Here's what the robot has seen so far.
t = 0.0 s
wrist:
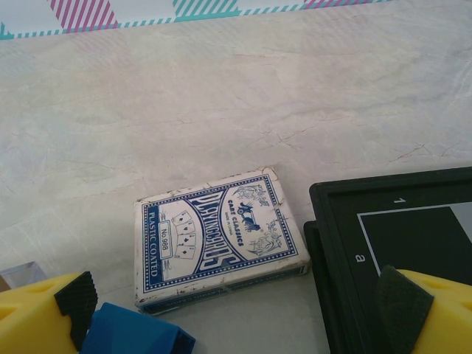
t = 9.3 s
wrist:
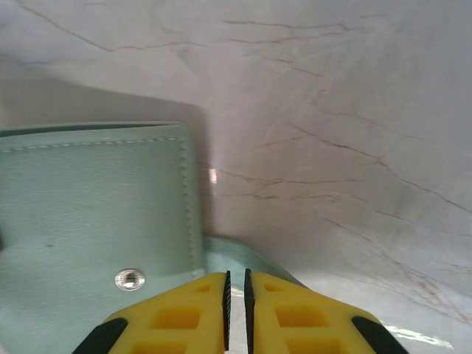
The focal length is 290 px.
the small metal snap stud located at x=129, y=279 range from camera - 100 mm.
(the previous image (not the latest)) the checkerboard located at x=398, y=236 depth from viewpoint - 124 mm.
